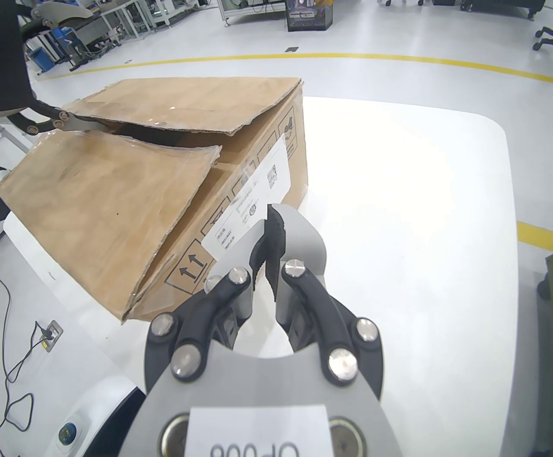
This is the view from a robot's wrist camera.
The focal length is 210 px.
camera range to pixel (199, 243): 15.0 centimetres
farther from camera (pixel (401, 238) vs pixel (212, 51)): pixel (212, 51)
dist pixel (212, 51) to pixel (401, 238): 309.2 centimetres
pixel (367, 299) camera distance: 23.0 centimetres
